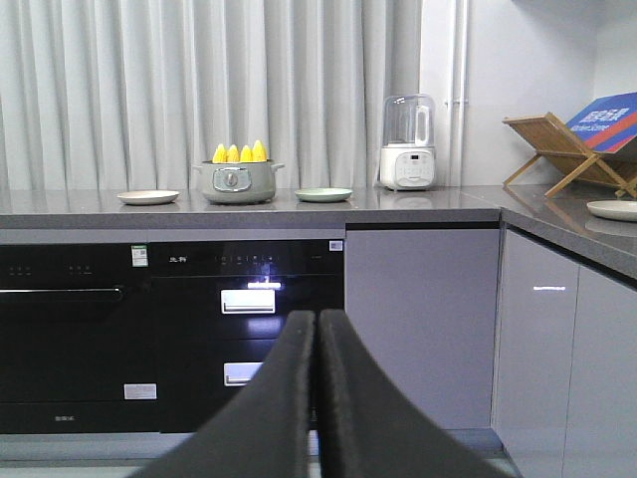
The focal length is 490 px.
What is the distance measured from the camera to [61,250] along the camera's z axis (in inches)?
58.24

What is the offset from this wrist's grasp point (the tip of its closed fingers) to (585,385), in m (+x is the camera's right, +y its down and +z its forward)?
(0.558, 0.314, 0.937)

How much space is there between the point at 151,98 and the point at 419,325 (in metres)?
1.393

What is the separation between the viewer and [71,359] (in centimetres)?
153.9

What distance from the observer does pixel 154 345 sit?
1.540 metres

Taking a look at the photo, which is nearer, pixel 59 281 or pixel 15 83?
pixel 59 281

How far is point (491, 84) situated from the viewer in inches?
79.38

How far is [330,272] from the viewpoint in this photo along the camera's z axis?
150.8 centimetres

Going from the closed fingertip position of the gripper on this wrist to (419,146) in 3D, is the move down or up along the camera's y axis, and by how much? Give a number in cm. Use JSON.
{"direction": "up", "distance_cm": 31.6}

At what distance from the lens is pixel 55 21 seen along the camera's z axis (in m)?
1.977

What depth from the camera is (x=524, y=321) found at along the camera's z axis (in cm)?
135.3

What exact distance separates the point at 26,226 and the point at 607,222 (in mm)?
1566

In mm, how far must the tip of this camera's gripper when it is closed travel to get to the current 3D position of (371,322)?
1452

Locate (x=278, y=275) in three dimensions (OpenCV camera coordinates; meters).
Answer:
(-0.130, 0.160, 1.508)

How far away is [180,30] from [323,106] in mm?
645

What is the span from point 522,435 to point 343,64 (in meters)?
1.452

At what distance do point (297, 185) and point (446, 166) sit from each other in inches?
24.66

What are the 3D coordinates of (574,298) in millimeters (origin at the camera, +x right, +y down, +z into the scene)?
(554, 165, 1094)

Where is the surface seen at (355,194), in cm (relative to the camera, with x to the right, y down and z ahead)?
(12.9, -10.3, 181.3)

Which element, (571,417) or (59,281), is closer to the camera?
(571,417)

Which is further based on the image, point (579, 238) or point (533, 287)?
point (533, 287)

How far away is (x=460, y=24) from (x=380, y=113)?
1.478ft

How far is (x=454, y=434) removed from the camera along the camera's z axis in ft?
5.313

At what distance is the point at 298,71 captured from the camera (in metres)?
1.998

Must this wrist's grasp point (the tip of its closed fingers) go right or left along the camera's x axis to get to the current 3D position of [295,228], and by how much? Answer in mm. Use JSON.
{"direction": "left", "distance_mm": 77}

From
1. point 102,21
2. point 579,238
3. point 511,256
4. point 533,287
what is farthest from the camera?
point 102,21

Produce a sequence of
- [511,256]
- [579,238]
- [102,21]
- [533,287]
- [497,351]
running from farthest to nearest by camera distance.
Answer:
[102,21], [497,351], [511,256], [533,287], [579,238]
